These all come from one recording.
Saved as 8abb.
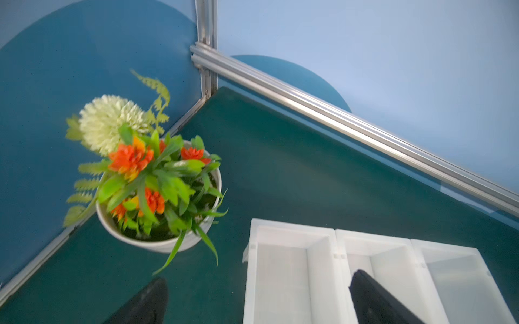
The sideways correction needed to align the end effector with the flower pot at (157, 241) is ten centimetres left.
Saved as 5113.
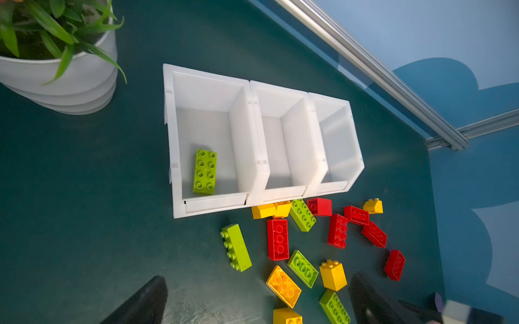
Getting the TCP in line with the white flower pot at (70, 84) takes seventeen centimetres left and nine centimetres up.
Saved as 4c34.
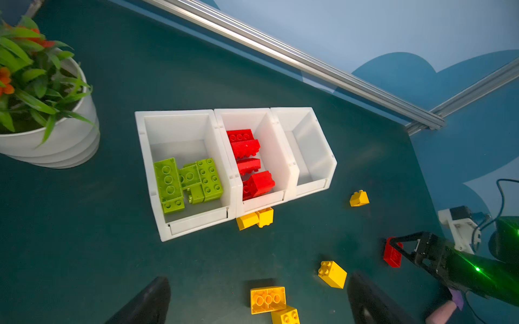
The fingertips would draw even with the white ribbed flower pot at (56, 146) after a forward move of fifteen centimetres.
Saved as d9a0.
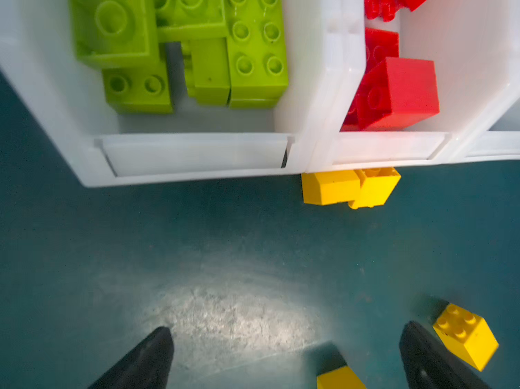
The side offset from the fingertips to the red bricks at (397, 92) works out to seven centimetres right.
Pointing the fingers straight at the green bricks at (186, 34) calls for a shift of five centimetres left and ten centimetres up.
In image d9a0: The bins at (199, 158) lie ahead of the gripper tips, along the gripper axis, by six centimetres.
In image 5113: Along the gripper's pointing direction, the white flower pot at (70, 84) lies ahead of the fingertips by thirteen centimetres.
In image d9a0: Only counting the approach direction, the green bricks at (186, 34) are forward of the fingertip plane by eight centimetres.
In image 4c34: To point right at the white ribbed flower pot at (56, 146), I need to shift twenty-three centimetres left and two centimetres up.
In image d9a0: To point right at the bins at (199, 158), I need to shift four centimetres left and five centimetres up.
